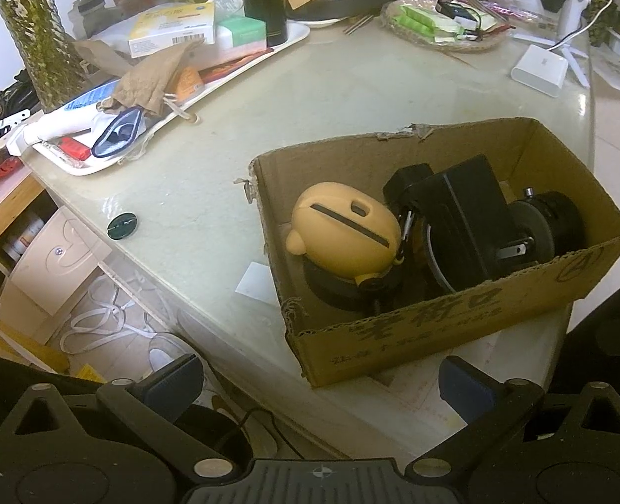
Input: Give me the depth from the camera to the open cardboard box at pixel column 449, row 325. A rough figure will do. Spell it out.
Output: one hundred ninety millimetres
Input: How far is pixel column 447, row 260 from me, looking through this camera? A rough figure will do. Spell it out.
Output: two hundred twelve millimetres
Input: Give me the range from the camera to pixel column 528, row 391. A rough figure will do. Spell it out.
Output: eighty-one millimetres
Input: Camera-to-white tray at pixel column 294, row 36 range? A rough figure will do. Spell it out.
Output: five hundred thirty millimetres
